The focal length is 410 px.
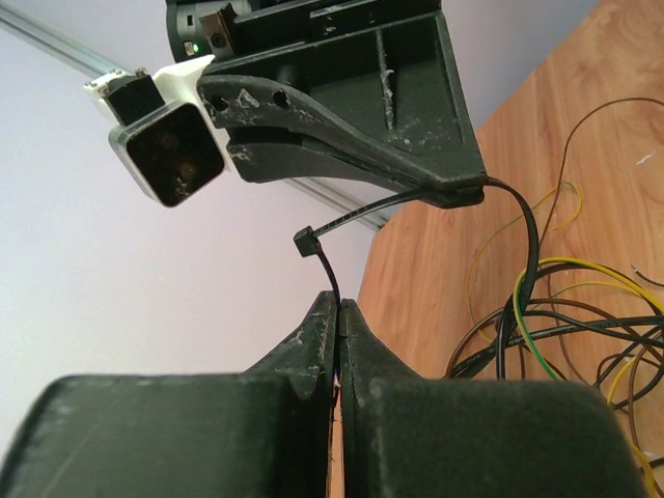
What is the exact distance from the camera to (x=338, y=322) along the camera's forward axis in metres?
0.113

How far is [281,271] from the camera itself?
76.9 cm

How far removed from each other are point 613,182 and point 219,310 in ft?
1.874

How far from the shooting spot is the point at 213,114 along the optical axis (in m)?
0.171

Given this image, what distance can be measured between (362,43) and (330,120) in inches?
1.59

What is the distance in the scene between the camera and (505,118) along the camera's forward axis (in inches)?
22.32

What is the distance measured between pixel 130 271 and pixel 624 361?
0.649 meters

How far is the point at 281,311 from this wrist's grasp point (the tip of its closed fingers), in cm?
59.1

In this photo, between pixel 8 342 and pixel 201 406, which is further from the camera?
pixel 8 342

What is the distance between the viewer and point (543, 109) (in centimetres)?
48.3

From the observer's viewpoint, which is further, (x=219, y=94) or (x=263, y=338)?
(x=263, y=338)

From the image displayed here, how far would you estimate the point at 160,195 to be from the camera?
20.5cm

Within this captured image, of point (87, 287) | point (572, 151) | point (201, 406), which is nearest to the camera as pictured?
point (201, 406)

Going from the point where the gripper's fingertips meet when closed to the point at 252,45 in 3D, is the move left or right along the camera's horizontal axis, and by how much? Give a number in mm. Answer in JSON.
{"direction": "left", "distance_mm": 37}

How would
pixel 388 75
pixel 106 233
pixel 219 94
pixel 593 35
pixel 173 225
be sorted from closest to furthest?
pixel 388 75, pixel 219 94, pixel 593 35, pixel 106 233, pixel 173 225

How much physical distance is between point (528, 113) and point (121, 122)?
486 mm

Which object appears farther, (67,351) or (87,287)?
(87,287)

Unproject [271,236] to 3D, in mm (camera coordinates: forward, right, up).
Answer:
(802, -132, 33)

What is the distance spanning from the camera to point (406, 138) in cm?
12.7

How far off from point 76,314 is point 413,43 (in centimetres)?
61.6

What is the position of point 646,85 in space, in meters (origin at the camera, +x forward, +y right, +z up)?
(0.344, 0.265, 0.144)

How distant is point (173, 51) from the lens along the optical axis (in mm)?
238

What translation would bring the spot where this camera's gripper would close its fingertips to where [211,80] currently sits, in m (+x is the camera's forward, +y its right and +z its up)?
(0.011, -0.050, 0.087)

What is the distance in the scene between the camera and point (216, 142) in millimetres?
216

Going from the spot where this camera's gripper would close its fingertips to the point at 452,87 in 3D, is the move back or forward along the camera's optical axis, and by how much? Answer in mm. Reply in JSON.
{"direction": "back", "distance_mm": 18}

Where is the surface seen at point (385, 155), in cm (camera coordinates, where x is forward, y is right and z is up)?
(12.5, 1.4, 3.0)

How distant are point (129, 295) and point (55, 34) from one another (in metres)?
0.577
